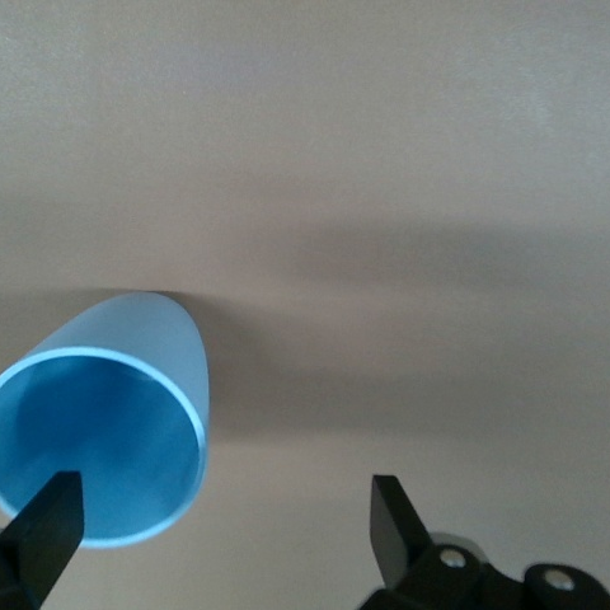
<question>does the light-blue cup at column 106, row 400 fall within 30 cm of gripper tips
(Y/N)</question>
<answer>Y</answer>
